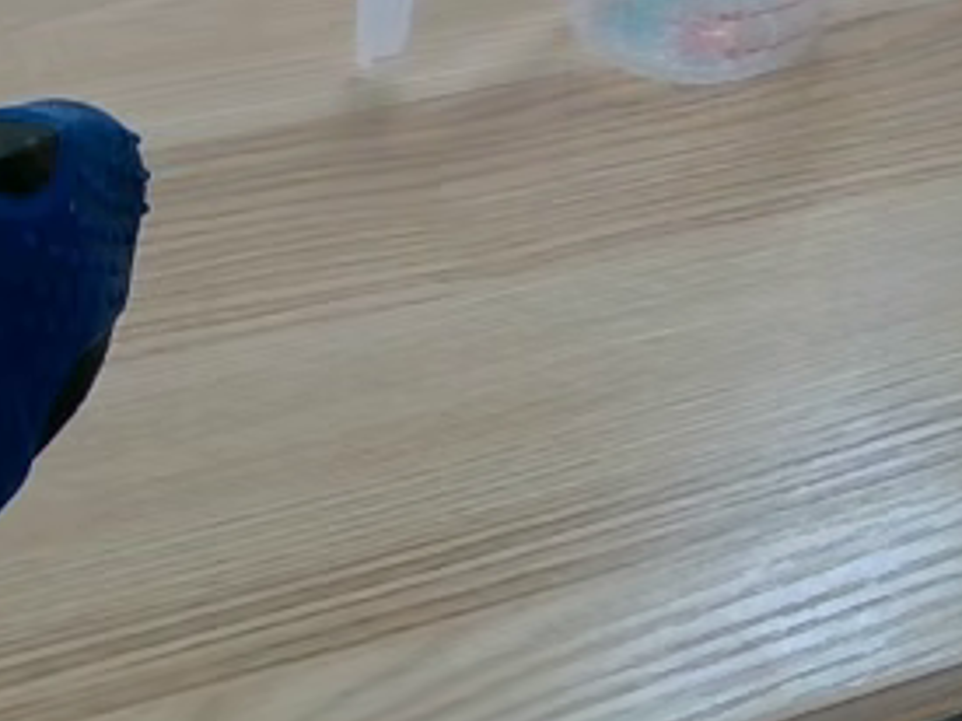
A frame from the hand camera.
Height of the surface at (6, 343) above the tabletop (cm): 14
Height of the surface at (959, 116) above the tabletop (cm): 0
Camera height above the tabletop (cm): 20
